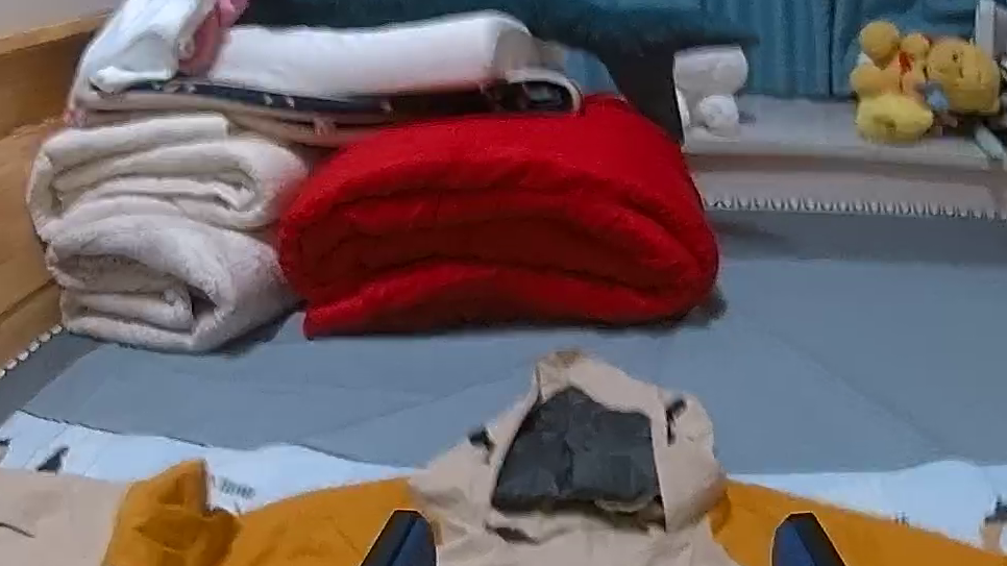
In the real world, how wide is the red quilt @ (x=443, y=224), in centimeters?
I'd estimate 26.5 cm.
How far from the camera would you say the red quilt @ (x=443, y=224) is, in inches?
It's roughly 29.5 in from the lens.
